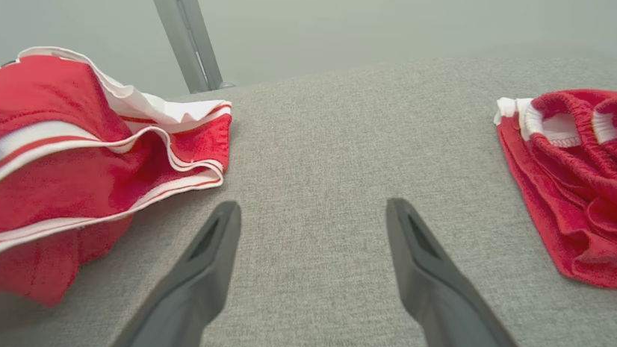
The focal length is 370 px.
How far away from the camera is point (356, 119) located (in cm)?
30.2

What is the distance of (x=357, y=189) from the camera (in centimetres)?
23.5

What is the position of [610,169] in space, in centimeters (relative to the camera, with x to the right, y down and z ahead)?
(16.0, -0.2, 19.6)

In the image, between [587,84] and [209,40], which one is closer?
[587,84]

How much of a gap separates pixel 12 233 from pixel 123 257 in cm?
7.2

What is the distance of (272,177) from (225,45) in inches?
20.91

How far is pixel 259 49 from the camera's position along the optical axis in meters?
0.714

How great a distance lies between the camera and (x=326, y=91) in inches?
14.31

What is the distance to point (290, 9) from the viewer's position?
670mm

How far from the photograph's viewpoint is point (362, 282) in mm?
183

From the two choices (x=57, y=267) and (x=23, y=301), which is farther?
(x=23, y=301)

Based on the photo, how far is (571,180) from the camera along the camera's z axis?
199mm

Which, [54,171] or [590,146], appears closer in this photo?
[54,171]

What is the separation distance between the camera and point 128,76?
71.7cm

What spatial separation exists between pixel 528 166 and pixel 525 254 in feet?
0.207

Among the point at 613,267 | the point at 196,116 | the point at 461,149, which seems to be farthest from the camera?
the point at 196,116

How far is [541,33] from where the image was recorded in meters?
0.712

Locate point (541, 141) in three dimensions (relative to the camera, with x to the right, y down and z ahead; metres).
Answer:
(0.134, -0.018, 0.214)

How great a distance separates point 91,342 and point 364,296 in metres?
0.137

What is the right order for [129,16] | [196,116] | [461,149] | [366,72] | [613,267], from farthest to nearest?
[129,16] → [366,72] → [196,116] → [461,149] → [613,267]

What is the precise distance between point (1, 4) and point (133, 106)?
62.8 cm

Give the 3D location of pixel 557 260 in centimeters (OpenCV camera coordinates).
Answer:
(11.9, 4.1, 17.6)
